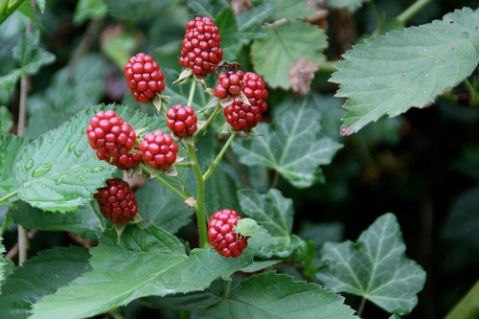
Measured end to end, the red fruit near (201,46) is approximately 1.9 centimetres.
Measured from the camera, the broad green leaf near (67,163) is 35.9 centimetres away.
The true width of the red fruit near (201,46) is 1.3 centimetres.
The true width of the lobed leaf near (375,267) is 4.1 centimetres.
The vector from the broad green leaf near (67,163) to the lobed leaf near (375,267) has a length of 12.6 centimetres.
The distance from the green stem near (199,196) to the red fruit near (201,46) is 5.0 centimetres.
